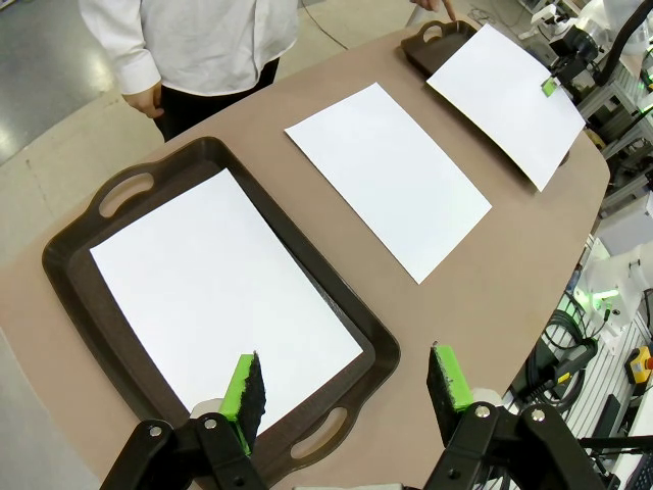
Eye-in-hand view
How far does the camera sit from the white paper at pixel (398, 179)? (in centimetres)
About 54.9 centimetres.
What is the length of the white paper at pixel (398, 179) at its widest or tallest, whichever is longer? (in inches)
About 11.6 inches.
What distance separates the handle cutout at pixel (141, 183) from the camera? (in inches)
About 17.3 inches.
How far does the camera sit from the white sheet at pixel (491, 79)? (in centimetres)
About 60.3 centimetres.
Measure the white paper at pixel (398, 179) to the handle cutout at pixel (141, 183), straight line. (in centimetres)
About 37.0 centimetres.
